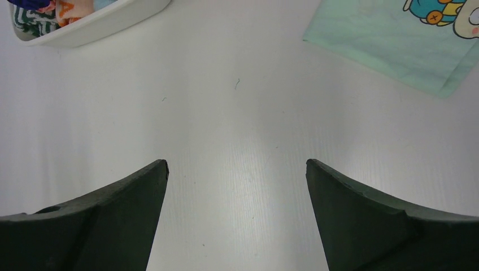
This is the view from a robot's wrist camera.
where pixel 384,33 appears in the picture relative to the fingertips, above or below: above
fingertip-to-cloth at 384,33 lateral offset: 177 millimetres right
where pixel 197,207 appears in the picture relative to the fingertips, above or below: below
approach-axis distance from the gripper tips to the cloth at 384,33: 198 millimetres
